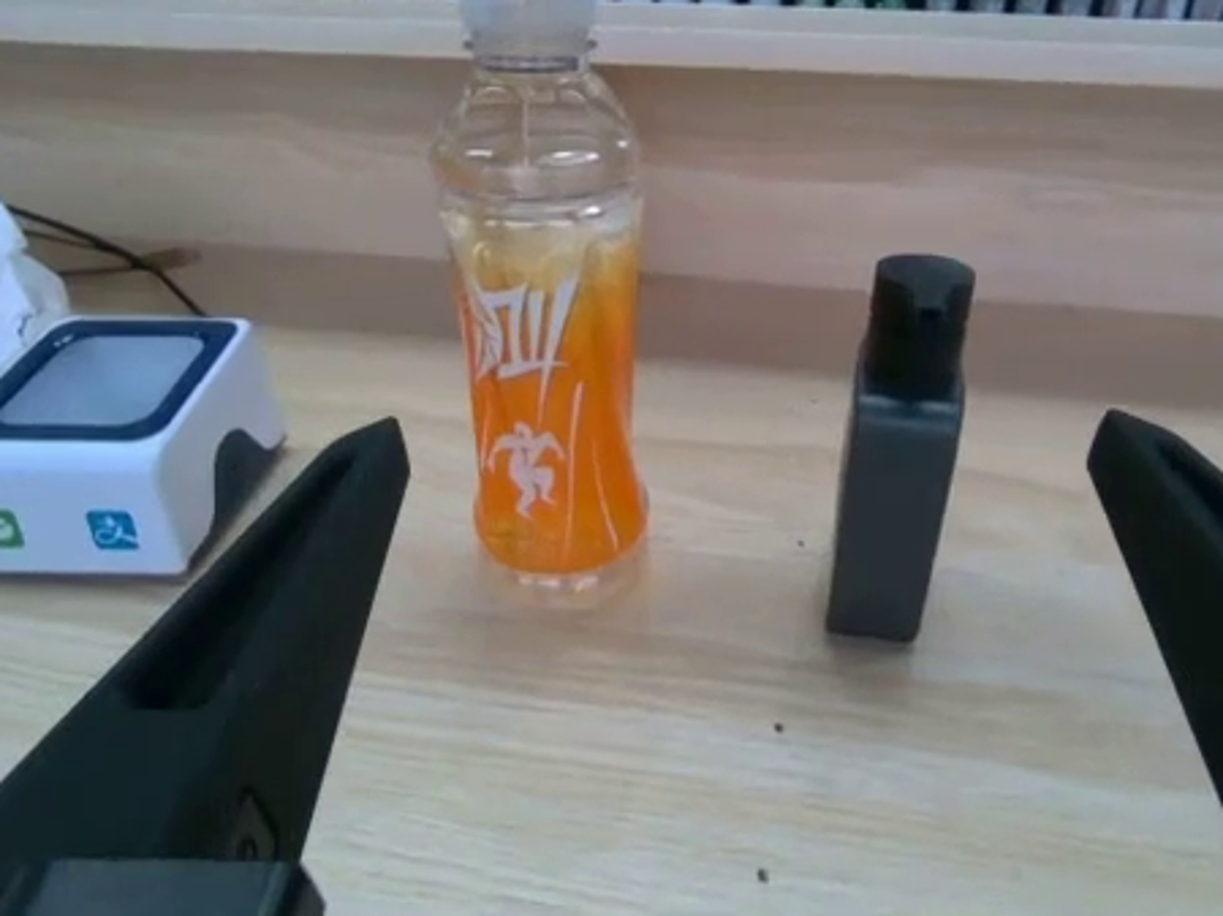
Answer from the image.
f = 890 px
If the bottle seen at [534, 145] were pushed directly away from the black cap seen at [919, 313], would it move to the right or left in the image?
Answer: Left
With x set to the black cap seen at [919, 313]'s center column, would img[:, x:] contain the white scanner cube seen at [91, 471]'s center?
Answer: No
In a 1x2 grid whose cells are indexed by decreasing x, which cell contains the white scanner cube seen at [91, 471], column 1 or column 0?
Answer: Column 1
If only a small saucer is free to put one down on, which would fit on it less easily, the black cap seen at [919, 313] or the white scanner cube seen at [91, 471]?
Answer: The white scanner cube
